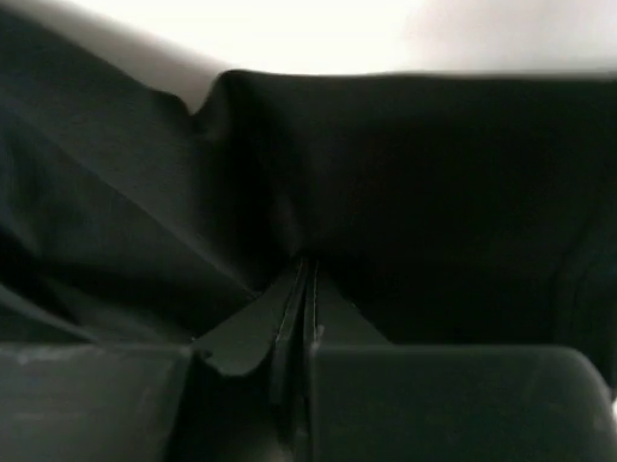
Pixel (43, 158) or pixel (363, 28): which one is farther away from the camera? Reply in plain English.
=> pixel (43, 158)
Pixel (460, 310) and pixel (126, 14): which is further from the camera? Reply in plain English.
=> Pixel (460, 310) is farther.
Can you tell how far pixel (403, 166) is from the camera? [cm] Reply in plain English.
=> Pixel (403, 166) sits about 12.5 centimetres away.
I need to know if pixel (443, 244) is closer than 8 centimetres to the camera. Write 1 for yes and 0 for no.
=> 0
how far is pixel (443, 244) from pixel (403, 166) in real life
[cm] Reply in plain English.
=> Approximately 2.8 centimetres.
